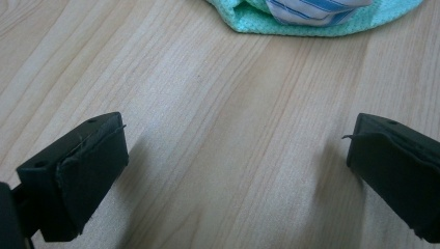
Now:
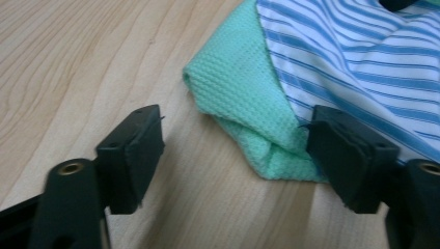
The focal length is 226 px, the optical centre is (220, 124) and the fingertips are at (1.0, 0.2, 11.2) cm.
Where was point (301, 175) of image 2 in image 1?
[266, 28]
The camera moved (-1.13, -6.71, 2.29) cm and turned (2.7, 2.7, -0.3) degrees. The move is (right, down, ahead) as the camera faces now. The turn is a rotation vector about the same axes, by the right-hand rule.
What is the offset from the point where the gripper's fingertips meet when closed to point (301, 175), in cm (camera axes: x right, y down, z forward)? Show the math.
Match in image 1: (266, 28)
Lens distortion: small
Without the rotation = (266, 28) rotated by (-2.7, -2.7, 0.3) degrees = (255, 41)
Disparity in y = 41 - 175 = -134 px
Pixels from centre = 41 - 124 = -83 px
Depth = (focal length * move down - pixels from centre * move ahead) / disparity = (226 * (-6.71) - (-83) * 2.29) / (-134) = (-1516.46 - (-190.07)) / (-134) = -1326.39 / (-134) = 9.9 cm
Right of the camera = (x - centre x) * depth / focal length = (301 - 220) * 9.9 / 226 = 3.5 cm
Down from the camera = (y - centre y) * depth / focal length = (175 - 124) * 9.9 / 226 = 2.2 cm
Offset = (right, down, depth) - fingertips = (3.5, 2.2, 9.9) - (1.0, 0.2, 11.2) = (2.5, 2.0, -1.3) cm
Between the fingers? maybe
